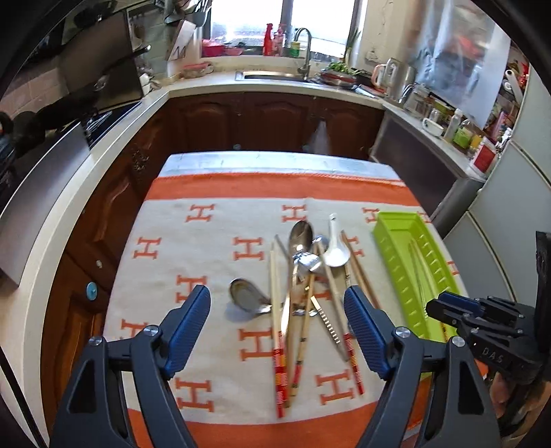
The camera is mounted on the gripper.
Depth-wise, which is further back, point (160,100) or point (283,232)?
point (160,100)
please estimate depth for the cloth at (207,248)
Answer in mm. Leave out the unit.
325
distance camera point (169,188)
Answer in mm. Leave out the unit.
408
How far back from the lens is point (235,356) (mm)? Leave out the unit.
227
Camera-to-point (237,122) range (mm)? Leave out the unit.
897
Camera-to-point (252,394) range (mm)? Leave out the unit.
198
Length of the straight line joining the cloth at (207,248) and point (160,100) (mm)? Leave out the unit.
698
